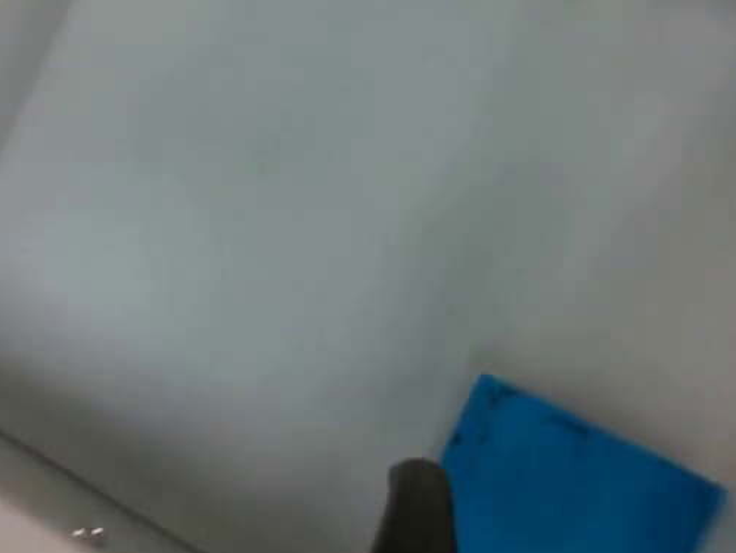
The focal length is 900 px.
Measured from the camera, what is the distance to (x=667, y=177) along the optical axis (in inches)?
9.45

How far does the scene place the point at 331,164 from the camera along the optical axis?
25.6 cm

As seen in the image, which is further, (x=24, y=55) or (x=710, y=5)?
(x=24, y=55)

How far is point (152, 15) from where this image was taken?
0.28 m

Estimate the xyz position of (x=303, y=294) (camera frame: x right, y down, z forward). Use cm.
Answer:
(-1.8, 0.5, 24.8)

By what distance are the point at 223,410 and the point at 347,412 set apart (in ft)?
0.11

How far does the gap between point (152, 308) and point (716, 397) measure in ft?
0.50

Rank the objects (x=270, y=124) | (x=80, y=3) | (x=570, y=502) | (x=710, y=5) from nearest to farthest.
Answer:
(x=570, y=502) < (x=710, y=5) < (x=270, y=124) < (x=80, y=3)

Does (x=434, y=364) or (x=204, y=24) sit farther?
(x=204, y=24)

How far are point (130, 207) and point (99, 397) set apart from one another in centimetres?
5.6

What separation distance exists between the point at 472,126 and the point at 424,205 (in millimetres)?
26

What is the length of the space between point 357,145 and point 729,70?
9.8cm

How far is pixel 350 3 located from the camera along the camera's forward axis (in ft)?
0.85

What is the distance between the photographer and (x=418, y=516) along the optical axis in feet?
0.33

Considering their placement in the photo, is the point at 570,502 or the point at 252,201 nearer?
the point at 570,502

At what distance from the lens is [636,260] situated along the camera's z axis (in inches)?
9.32

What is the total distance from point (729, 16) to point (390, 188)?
0.317ft

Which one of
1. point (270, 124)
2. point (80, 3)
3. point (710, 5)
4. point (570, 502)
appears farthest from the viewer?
point (80, 3)

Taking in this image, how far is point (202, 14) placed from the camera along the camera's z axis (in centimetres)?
27.4

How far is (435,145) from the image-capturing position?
25.3cm

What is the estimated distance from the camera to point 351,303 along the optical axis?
245mm

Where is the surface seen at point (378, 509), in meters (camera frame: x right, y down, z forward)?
(0.003, 0.060, 0.231)

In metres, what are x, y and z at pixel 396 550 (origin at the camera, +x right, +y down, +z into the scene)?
(0.003, 0.028, 0.093)
